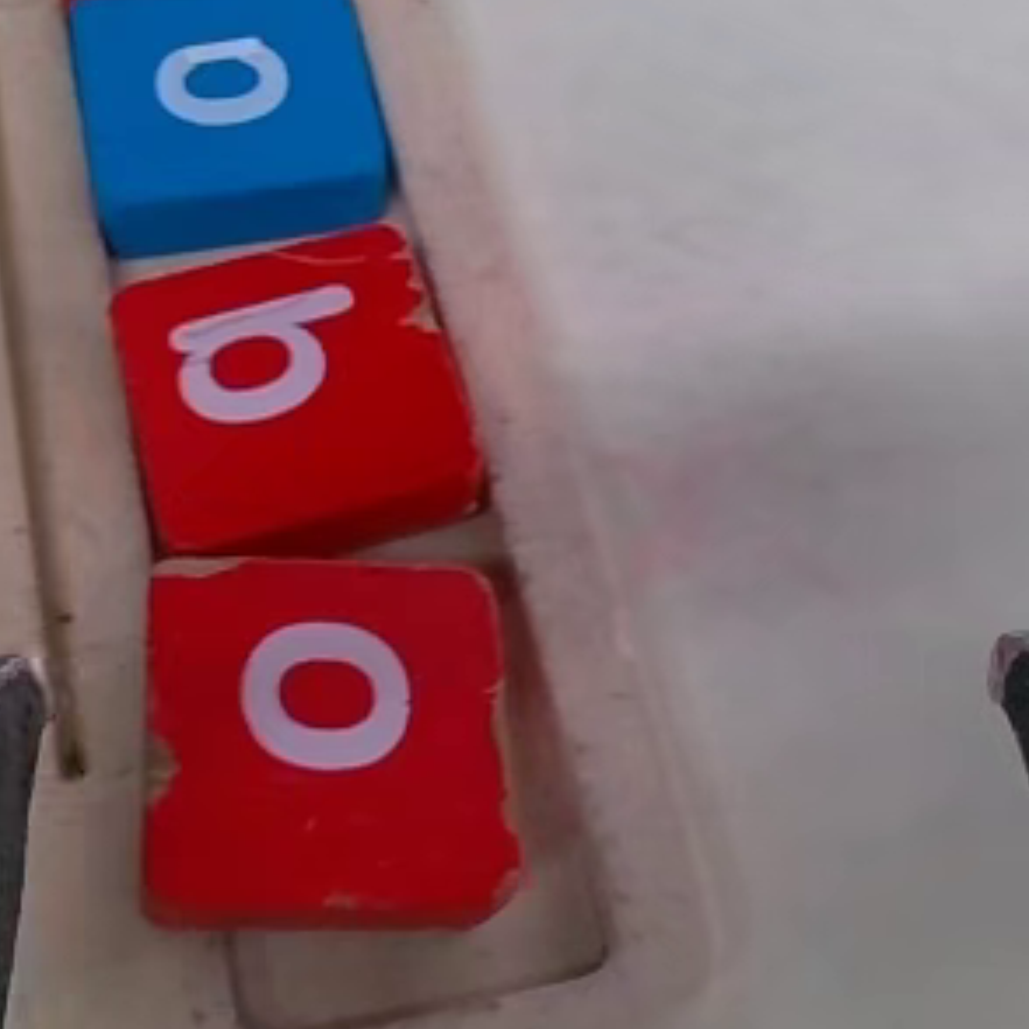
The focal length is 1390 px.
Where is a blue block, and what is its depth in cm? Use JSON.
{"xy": [229, 113], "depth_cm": 15.1}
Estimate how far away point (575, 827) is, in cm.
12.6
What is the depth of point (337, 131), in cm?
15.1
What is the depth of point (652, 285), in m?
0.15
